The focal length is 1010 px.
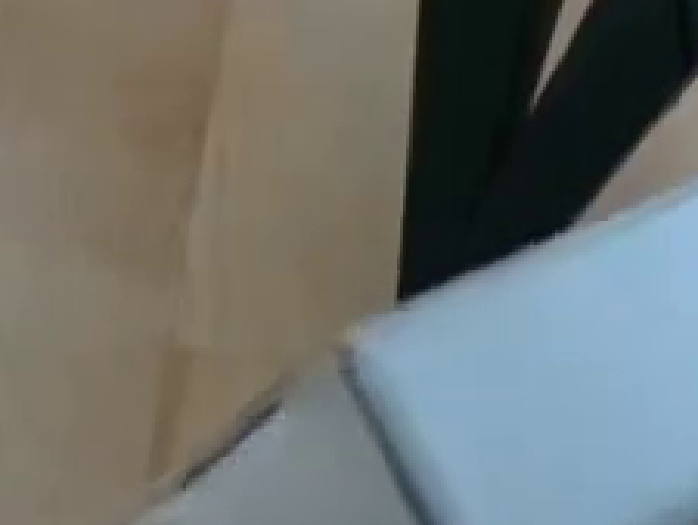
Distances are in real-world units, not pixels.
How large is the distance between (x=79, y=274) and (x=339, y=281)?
0.033 metres

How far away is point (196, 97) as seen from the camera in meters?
0.146

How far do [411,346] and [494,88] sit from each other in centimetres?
5.0

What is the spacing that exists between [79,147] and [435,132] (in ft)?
0.189

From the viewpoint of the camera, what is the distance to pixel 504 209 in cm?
9.7

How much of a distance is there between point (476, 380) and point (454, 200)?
1.95 inches

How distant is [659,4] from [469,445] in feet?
0.188

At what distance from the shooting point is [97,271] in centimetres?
13.1

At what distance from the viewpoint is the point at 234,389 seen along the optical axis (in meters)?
0.131

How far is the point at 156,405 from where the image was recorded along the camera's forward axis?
126 millimetres

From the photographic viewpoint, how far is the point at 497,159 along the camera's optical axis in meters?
0.097

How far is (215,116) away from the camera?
0.477 ft

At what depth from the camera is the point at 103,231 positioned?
0.437ft

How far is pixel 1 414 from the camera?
120mm

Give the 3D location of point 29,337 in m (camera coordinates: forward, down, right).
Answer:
(0.125, 0.009, -0.036)

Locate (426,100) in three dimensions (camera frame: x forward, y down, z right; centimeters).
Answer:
(9.6, -1.5, 0.8)

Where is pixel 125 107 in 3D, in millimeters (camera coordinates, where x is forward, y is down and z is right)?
(141, -20, -28)
